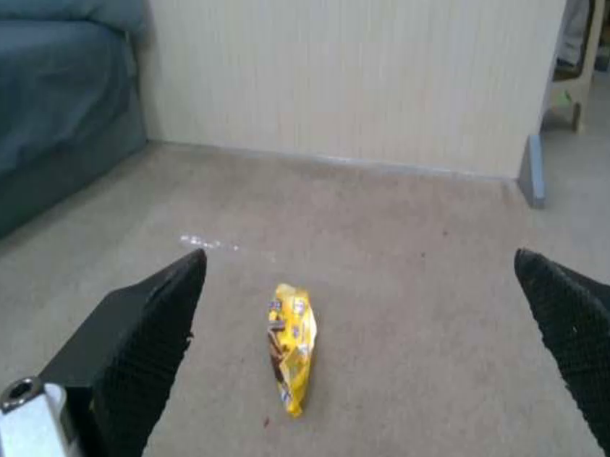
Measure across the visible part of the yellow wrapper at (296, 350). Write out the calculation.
Actual span ≈ 6.8 cm
Opposite edges: (269, 350), (312, 350)
Span in the image = 312 - 269 = 43 px
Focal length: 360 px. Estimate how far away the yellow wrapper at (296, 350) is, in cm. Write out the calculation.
Depth = focal length × actual span / span in the image = 360 × 6.8 / 43 = 56.9 cm
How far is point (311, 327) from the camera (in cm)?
58.1
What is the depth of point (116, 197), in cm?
95.1
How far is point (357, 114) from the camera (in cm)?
105.2
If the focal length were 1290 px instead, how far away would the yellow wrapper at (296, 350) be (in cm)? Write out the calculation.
Depth = focal length × actual span / span in the image = 1290 × 6.8 / 43 = 204.0 cm
